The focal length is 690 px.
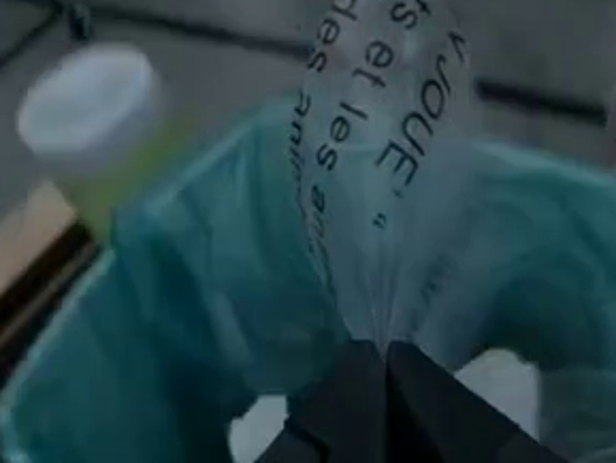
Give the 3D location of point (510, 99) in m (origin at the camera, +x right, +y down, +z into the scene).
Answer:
(0.498, -0.324, 1.703)

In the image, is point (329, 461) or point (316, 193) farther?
point (316, 193)

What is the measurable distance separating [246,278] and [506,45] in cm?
169.9

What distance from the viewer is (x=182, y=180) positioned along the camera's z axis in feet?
0.992

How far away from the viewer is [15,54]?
2.539 m

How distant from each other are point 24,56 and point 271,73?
41.02 inches

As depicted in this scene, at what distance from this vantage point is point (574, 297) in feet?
0.848

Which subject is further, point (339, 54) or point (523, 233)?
point (523, 233)

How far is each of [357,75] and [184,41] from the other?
2.317m

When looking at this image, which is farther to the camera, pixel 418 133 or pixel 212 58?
pixel 212 58

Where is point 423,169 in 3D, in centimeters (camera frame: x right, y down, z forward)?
(1.8, -1.0, 11.1)

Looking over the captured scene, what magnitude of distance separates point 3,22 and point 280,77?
4.565 feet

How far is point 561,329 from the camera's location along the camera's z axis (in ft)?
0.887

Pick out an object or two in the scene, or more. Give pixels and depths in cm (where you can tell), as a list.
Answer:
- teal-green bag [152, 357]: 30.0 cm
- clear printed wrapper [397, 120]

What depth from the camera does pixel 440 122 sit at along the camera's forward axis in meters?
0.111

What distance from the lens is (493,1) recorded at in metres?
1.982

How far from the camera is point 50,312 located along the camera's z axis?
0.647m

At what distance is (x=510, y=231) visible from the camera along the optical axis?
10.14 inches
